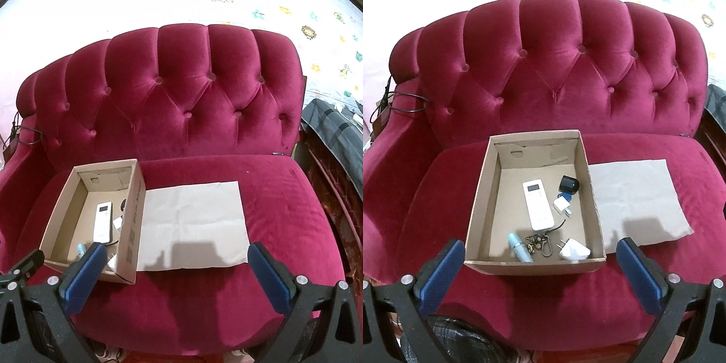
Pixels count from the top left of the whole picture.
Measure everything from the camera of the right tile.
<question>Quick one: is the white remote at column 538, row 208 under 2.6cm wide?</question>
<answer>No</answer>
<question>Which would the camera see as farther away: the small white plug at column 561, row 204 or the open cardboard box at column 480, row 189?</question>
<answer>small white plug</answer>
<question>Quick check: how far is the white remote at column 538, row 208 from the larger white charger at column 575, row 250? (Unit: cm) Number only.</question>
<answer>12.2</answer>
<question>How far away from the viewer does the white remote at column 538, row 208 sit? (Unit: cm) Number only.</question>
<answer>39.8</answer>
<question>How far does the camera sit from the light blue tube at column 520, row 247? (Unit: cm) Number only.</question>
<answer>34.5</answer>
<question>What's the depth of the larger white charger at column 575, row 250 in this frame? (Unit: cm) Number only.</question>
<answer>33.2</answer>
